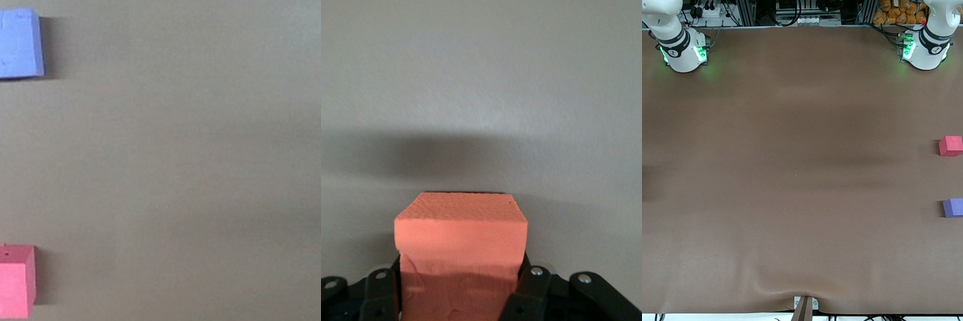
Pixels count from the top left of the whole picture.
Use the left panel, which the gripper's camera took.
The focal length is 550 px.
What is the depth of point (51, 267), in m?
0.601
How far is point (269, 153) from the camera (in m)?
0.569
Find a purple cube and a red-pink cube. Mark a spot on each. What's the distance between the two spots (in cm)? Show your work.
Purple cube: pixel (5, 44), depth ~ 49.6 cm
Red-pink cube: pixel (0, 281), depth ~ 54.6 cm
Offset in the image plane ~ 22.3 cm
Depth offset = 54.6 - 49.6 = 5.0 cm
Straight-line distance = sqrt(offset in the image plane**2 + depth offset**2) = sqrt(22.3**2 + 5.0**2) = 22.9 cm
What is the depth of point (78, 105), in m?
0.563
